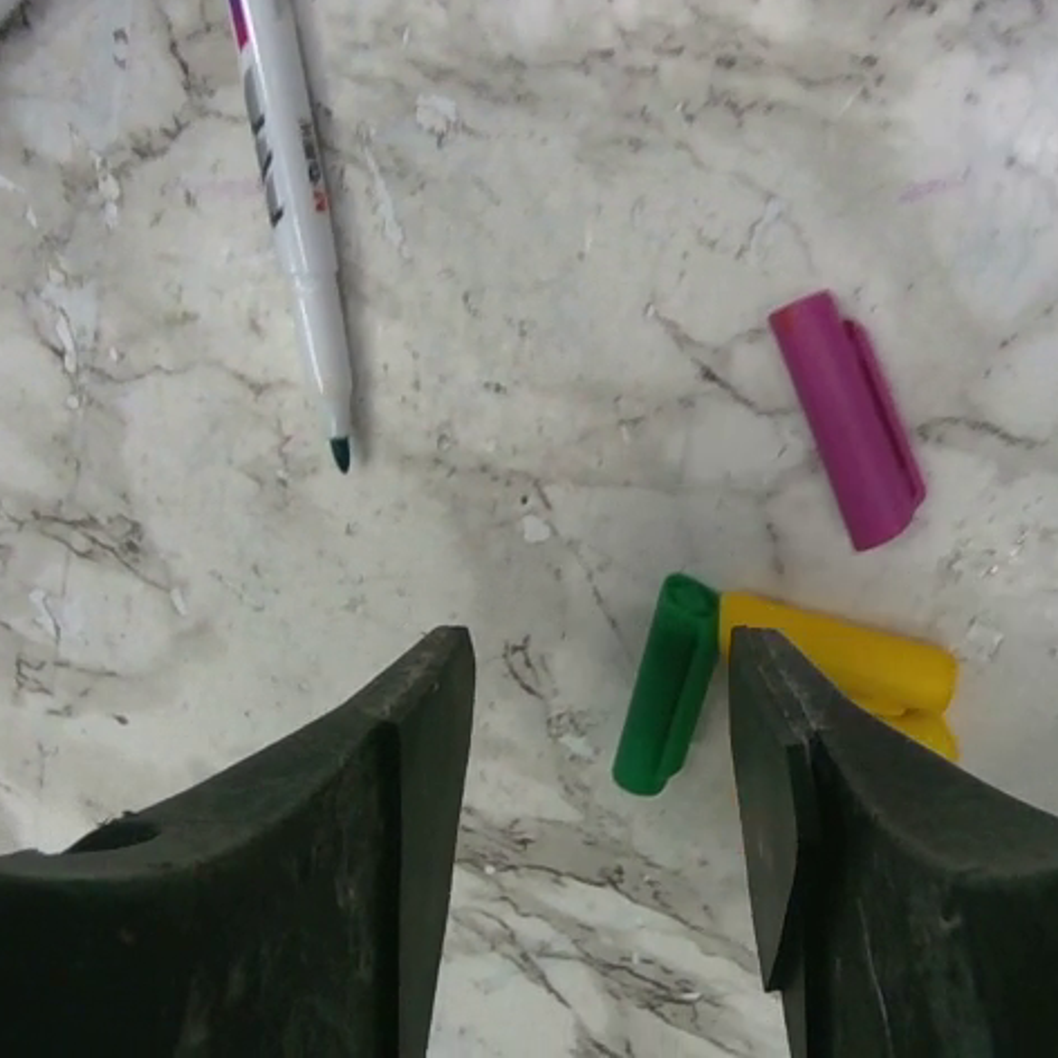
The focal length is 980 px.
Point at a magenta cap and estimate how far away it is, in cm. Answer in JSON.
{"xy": [846, 415], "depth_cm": 15.5}
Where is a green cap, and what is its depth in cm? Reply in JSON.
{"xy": [666, 682], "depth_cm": 17.6}
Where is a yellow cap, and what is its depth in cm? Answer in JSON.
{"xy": [839, 648], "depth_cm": 16.9}
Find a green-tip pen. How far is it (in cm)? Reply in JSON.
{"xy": [292, 207], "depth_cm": 16.4}
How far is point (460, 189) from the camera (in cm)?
16.6
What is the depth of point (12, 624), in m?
0.216
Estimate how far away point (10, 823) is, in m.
0.235
